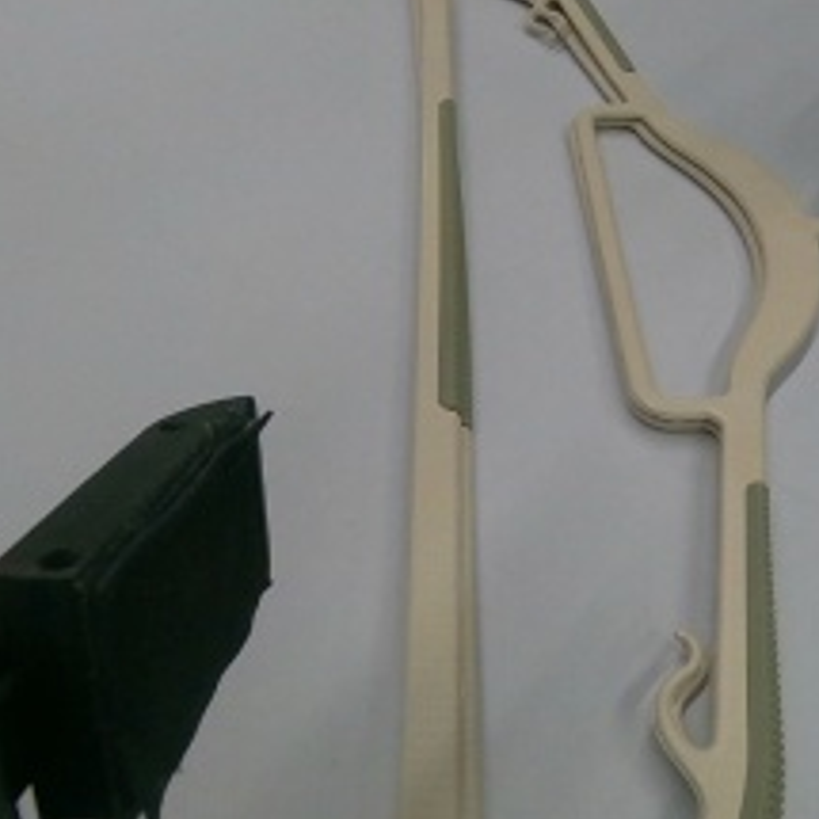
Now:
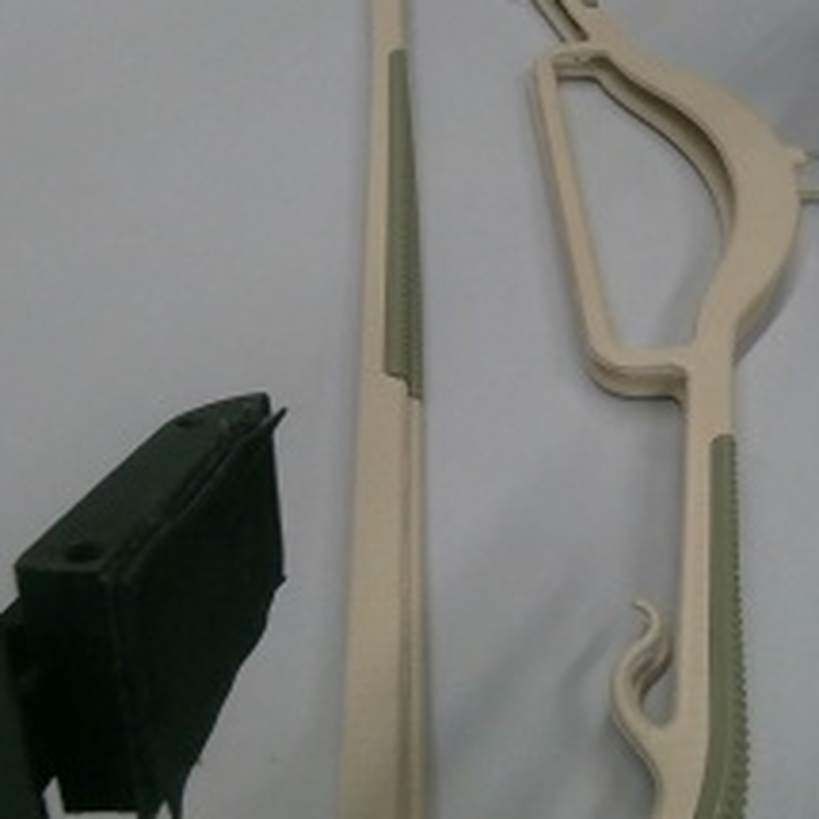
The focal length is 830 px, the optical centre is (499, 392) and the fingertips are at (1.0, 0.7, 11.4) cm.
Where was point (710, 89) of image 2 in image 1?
[741, 159]
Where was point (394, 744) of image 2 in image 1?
[452, 753]
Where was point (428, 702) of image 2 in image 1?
[482, 716]
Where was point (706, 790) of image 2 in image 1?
[746, 810]
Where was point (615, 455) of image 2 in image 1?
[656, 490]
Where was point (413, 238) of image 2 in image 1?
[463, 276]
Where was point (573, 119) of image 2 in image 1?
[612, 170]
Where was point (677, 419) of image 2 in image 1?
[713, 462]
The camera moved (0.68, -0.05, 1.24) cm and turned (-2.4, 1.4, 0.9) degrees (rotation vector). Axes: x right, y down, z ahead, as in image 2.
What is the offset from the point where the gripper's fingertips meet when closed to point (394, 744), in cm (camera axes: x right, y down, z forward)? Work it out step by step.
In image 1: (452, 753)
Lens distortion: small
With the camera's turn undone = (452, 753) rotated by (2.4, -1.4, -0.9) degrees = (438, 714)
Disparity in x = 438 - 394 = 44 px
Pixels from centre = 438 - 499 = -61 px
Depth = (focal length * move right - pixels from centre * move ahead) / disparity = (830 * 0.68 - (-61) * 1.24) / 44 = (564.4 - (-75.64)) / 44 = 640.04 / 44 = 14.5 cm
Right of the camera = (x - centre x) * depth / focal length = (394 - 499) * 14.5 / 830 = -1.8 cm
Down from the camera = (y - centre y) * depth / focal length = (744 - 392) * 14.5 / 830 = 6.1 cm
From the fingertips = (right, down, depth) - fingertips = (-1.8, 6.1, 14.5) - (1.0, 0.7, 11.4) = (-2.8, 5.4, 3.1) cm
Would closing now pinch that exact spot? no
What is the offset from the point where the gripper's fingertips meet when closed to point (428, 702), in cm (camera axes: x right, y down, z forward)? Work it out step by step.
In image 1: (482, 716)
Lens distortion: small
With the camera's turn undone = (482, 716) rotated by (2.4, -1.4, -0.9) degrees = (467, 677)
Disparity in x = 467 - 428 = 39 px
Pixels from centre = 467 - 499 = -32 px
Depth = (focal length * move right - pixels from centre * move ahead) / disparity = (830 * 0.68 - (-32) * 1.24) / 39 = (564.4 - (-39.68)) / 39 = 604.08 / 39 = 15.5 cm
Right of the camera = (x - centre x) * depth / focal length = (428 - 499) * 15.5 / 830 = -1.3 cm
Down from the camera = (y - centre y) * depth / focal length = (702 - 392) * 15.5 / 830 = 5.8 cm
From the fingertips = (right, down, depth) - fingertips = (-1.3, 5.8, 15.5) - (1.0, 0.7, 11.4) = (-2.3, 5.1, 4.1) cm
Would closing now pinch that exact spot? no
